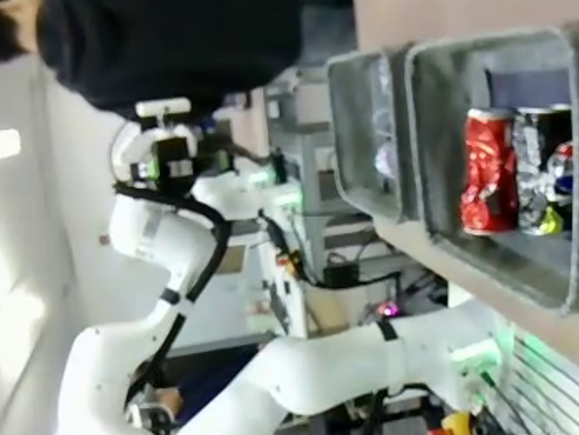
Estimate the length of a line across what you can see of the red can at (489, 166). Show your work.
Actual size ~ 12.4 cm
Edge pixels: (489, 110), (489, 234)
Size in the image = 234 - 110 = 124 px
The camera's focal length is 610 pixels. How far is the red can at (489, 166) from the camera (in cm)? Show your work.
Distance from the camera = focal length * actual size / size in the image = 610 * 12.4 / 124 = 61.0 cm
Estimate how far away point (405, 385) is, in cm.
101.5
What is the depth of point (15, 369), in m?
3.373
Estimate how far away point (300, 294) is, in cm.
264.2
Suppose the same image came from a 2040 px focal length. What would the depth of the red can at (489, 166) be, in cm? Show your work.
Distance from the camera = focal length * actual size / size in the image = 2040 * 12.4 / 124 = 204.0 cm
